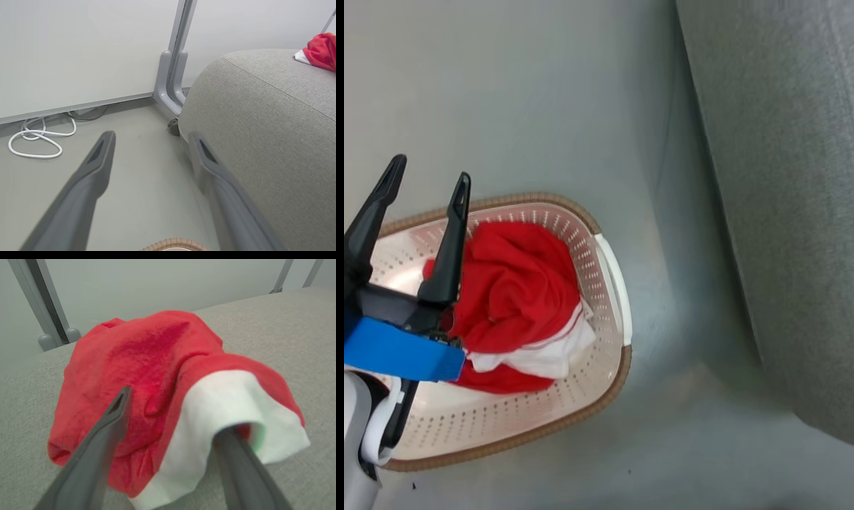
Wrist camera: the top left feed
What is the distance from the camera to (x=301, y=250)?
1.018ft

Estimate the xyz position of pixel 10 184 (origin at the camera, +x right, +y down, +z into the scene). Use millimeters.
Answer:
(-371, 141, 434)

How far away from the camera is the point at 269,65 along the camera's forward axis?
372 millimetres

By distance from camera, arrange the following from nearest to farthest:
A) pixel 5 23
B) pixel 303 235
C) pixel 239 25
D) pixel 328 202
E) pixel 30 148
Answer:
1. pixel 328 202
2. pixel 303 235
3. pixel 5 23
4. pixel 30 148
5. pixel 239 25

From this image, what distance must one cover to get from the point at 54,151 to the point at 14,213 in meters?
0.180

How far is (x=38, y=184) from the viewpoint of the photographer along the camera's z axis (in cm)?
45.1

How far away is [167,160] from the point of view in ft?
1.966

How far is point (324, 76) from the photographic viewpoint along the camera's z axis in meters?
0.345

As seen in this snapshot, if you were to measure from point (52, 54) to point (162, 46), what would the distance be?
13.09 inches

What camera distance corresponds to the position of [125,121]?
0.702 meters

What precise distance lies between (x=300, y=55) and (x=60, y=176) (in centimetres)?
61.1

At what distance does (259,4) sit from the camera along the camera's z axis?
2.490 ft

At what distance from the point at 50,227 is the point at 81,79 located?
22.08 inches

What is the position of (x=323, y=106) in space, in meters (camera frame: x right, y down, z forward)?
(0.231, -0.029, 0.291)

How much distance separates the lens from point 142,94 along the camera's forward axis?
0.725 meters

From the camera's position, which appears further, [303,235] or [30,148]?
[30,148]

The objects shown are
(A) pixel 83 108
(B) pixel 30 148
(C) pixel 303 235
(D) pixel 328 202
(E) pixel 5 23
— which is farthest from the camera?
(A) pixel 83 108

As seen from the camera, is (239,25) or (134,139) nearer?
(134,139)

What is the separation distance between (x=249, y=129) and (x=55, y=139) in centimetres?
52.8

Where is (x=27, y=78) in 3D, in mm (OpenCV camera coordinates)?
(-352, -119, 463)

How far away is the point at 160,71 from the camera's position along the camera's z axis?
699mm

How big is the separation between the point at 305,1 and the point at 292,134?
0.969m

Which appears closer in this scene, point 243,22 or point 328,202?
point 328,202
